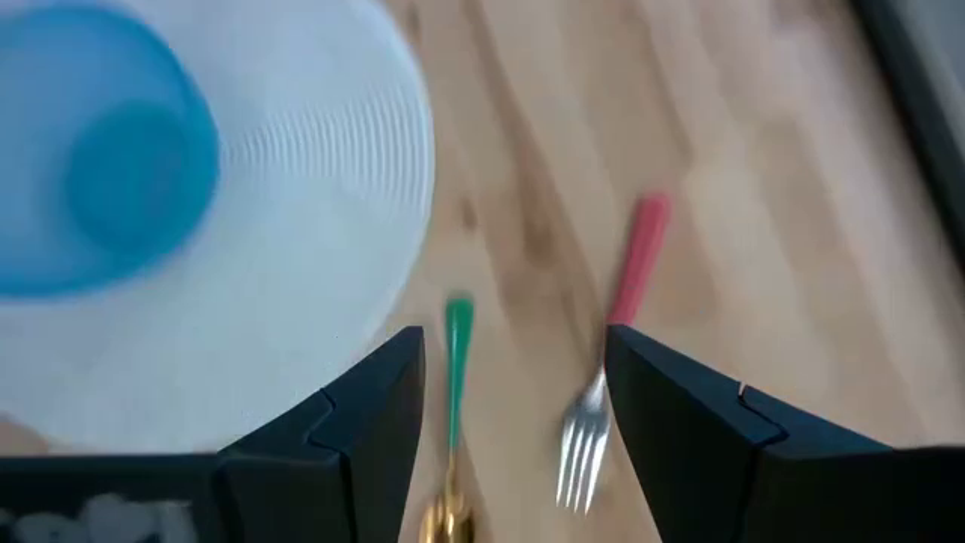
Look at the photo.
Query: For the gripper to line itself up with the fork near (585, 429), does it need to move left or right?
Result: Right
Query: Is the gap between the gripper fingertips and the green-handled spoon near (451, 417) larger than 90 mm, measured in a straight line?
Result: Yes
